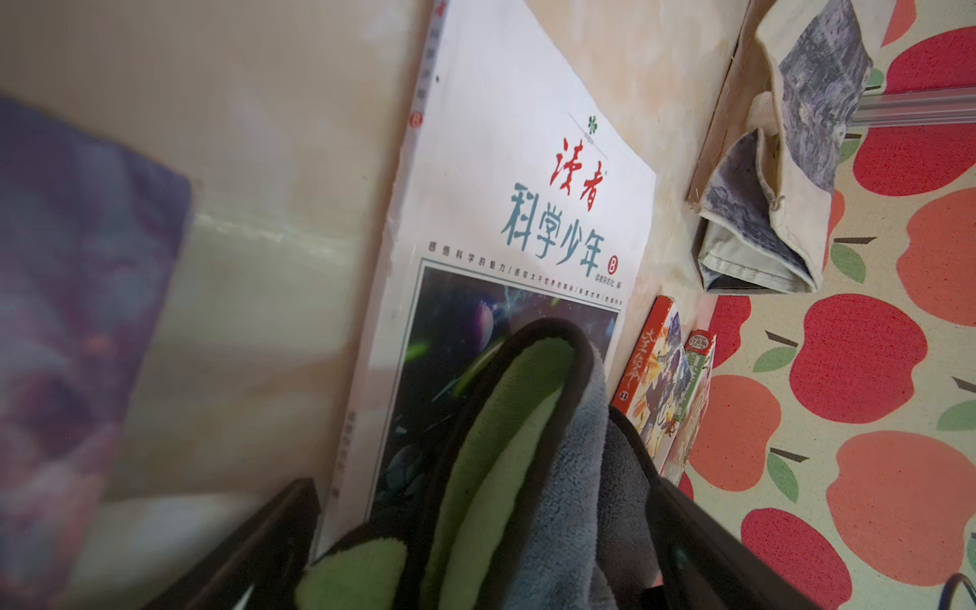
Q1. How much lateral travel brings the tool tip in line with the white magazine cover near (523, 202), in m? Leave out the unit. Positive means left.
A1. -0.017

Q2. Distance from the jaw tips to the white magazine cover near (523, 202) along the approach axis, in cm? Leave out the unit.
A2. 8.1

